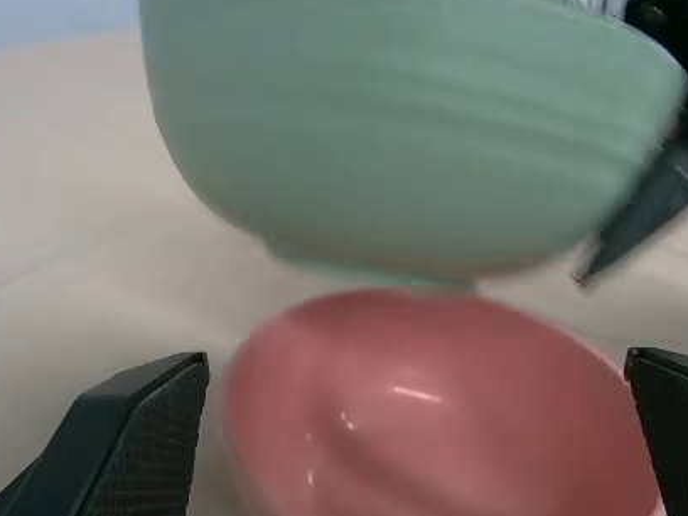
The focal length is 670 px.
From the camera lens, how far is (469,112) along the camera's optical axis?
0.434ft

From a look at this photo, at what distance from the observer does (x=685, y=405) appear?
8.3cm

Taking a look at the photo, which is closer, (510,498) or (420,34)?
(420,34)

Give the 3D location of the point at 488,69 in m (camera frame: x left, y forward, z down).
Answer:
(-0.028, 0.130, -0.036)

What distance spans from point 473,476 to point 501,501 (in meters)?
0.014

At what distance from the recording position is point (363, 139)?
13.8 centimetres

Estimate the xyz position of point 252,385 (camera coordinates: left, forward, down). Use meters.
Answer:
(0.030, 0.214, 0.042)

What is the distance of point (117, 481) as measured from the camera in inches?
2.60

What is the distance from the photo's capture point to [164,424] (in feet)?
0.267

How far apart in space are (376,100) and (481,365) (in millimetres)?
146

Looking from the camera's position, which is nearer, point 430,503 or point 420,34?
point 420,34

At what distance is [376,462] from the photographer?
23.3cm

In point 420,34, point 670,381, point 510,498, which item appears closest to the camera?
point 670,381

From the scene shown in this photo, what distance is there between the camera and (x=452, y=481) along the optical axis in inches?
9.10

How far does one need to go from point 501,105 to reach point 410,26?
23 mm

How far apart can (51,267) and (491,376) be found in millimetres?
242

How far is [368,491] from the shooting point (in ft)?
0.734

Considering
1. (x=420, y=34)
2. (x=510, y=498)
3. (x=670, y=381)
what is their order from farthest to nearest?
(x=510, y=498), (x=420, y=34), (x=670, y=381)

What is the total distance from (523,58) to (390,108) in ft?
0.089

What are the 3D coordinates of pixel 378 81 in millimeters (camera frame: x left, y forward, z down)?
(-7, 132, -34)

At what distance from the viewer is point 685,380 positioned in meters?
0.084
